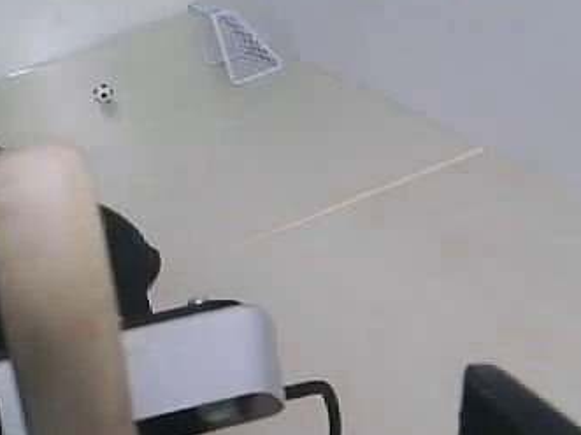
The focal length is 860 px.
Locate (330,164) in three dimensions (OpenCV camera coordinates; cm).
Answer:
(4.5, -6.0, 98.0)

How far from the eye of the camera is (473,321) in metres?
0.655

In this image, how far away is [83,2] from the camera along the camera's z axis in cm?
195.9

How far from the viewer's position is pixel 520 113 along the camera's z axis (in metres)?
0.811

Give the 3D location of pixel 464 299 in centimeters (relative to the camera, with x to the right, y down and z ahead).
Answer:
(13.2, 6.2, 68.2)

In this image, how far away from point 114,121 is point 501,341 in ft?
2.922

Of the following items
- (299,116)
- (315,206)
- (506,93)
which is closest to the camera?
(506,93)

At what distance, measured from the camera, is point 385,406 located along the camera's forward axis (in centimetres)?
59.6

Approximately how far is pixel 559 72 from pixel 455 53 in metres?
0.174

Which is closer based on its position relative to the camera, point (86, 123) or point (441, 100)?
point (441, 100)

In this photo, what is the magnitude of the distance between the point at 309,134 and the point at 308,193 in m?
0.171

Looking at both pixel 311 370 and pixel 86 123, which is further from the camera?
pixel 86 123

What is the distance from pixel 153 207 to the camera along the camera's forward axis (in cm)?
101.3

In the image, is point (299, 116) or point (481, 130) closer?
point (481, 130)

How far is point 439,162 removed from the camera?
2.980ft

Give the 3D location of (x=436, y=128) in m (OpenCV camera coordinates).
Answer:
(0.162, -0.100, 0.987)

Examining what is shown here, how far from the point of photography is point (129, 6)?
1996 millimetres

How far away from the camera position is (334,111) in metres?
1.132

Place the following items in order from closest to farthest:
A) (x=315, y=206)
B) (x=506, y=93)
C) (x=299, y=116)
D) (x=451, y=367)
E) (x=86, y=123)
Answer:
(x=451, y=367), (x=506, y=93), (x=315, y=206), (x=299, y=116), (x=86, y=123)

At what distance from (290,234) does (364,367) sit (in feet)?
0.799

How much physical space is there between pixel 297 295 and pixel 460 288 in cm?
13.8

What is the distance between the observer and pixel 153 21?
6.626ft

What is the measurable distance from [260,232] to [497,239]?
0.243 m
